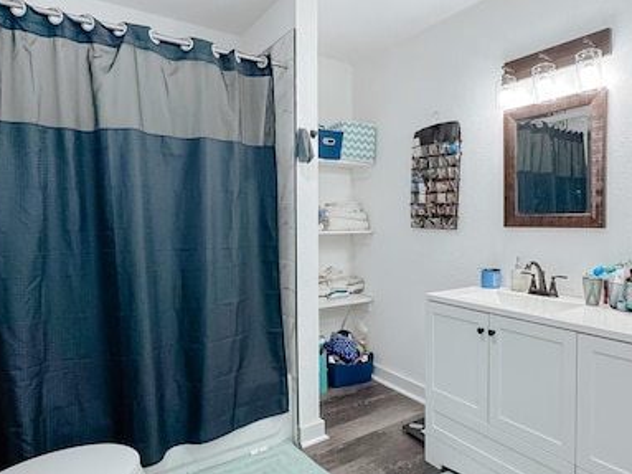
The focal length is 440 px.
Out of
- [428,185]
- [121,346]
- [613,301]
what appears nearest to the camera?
[613,301]

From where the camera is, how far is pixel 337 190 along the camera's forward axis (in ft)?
11.4

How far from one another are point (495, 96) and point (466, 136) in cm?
28

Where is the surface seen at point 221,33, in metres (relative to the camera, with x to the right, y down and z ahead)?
(-0.59, -1.34, 3.02)

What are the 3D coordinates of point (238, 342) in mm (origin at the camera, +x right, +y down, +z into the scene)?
(-376, 541, 2336)

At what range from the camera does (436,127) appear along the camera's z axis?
8.77 feet

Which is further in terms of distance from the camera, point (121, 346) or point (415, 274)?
point (415, 274)

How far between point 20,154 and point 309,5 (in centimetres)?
152

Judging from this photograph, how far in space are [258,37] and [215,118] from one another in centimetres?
84

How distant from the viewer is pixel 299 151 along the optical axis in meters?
2.37

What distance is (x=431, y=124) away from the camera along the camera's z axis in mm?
2733

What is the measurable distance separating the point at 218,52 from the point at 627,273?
2165 mm

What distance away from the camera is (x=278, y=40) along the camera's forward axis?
2540 mm

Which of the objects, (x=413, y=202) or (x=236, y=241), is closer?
(x=236, y=241)

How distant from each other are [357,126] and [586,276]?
1.88m

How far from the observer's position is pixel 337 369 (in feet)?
10.2

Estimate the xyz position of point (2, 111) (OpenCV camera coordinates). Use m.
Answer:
(-1.20, -0.49, 1.90)

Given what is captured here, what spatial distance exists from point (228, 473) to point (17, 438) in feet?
2.89

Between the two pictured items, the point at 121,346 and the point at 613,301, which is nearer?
the point at 613,301

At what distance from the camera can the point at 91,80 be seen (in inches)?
81.2

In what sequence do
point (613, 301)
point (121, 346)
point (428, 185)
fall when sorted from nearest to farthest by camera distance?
point (613, 301), point (121, 346), point (428, 185)

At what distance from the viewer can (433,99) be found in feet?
8.92

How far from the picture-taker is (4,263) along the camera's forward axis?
1880mm
